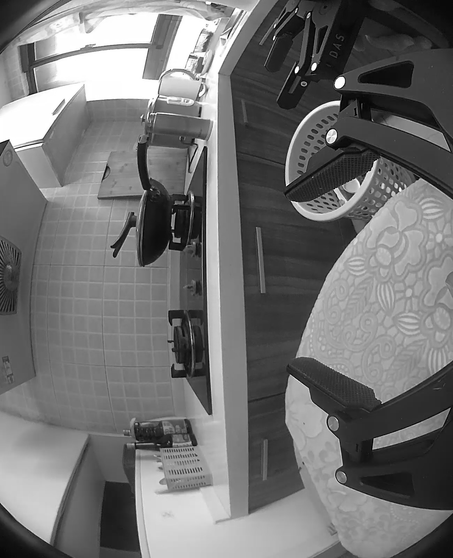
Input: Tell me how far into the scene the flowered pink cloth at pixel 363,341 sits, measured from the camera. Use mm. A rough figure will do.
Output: The camera is separated from the flowered pink cloth at pixel 363,341 by 219 millimetres.
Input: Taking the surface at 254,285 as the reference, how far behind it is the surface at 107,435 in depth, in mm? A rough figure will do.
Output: Behind the surface at 254,285, at a greater camera distance, sits the surface at 107,435, by 243 millimetres.
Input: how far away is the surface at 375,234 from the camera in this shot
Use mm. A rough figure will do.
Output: The surface at 375,234 appears at a camera distance of 207 millimetres.
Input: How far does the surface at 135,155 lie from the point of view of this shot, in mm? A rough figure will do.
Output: Seen from the camera, the surface at 135,155 lies at a depth of 945 millimetres.
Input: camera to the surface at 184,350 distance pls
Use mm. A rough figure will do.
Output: The camera depth at the surface at 184,350 is 614 millimetres.
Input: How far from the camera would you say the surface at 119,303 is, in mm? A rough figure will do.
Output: The surface at 119,303 appears at a camera distance of 852 millimetres.
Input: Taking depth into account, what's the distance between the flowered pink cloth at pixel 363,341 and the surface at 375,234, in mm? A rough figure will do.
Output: The actual distance between the flowered pink cloth at pixel 363,341 and the surface at 375,234 is close to 130 millimetres.
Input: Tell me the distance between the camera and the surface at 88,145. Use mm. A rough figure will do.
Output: From the viewpoint of this photo, the surface at 88,145 is 880 millimetres away.
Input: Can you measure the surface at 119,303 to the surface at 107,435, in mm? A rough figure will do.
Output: A string stretched from the surface at 119,303 to the surface at 107,435 would measure 656 millimetres.
